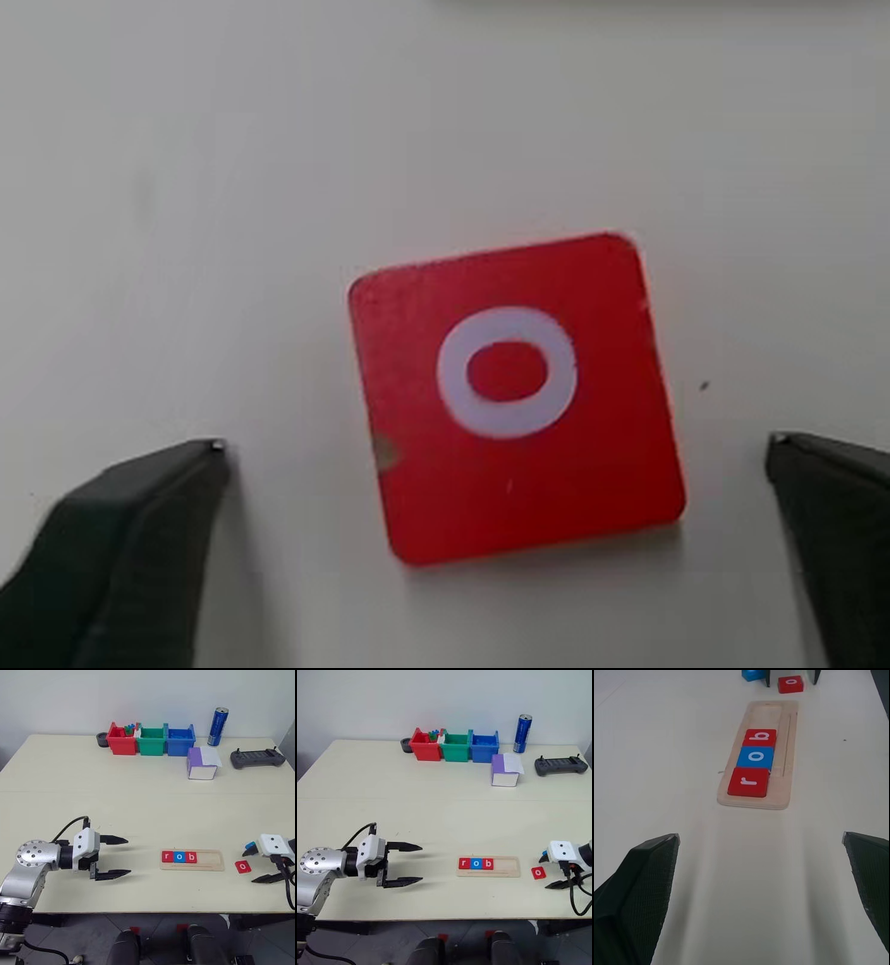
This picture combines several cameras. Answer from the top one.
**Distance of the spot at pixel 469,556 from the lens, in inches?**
Roughly 3.7 inches

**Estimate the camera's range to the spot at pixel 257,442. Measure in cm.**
Roughly 10.5 centimetres

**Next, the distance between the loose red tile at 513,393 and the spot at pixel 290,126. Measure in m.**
Roughly 0.042 metres

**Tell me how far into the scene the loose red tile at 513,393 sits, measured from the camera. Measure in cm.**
Roughly 9.6 centimetres

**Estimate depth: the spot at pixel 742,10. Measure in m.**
Roughly 0.114 metres

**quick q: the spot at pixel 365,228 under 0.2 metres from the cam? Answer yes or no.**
Yes

